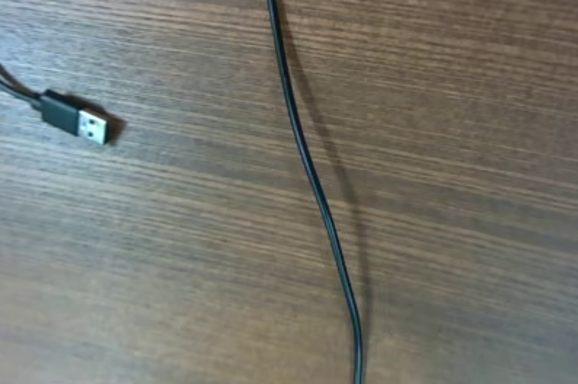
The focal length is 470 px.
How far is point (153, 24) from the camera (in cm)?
19.2
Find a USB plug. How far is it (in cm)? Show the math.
Location: (67, 114)
Edge pixels: (38, 100), (111, 133)
Size in pixels = √((111 − 38)² + (133 − 100)²) = 80 px
True size ≈ 3.3 cm
Distance from the camera = focal length × true size / size in pixels = 470 × 3.3 / 80 = 19.4 cm
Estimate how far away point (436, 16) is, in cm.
17.6
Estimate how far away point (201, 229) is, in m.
0.208
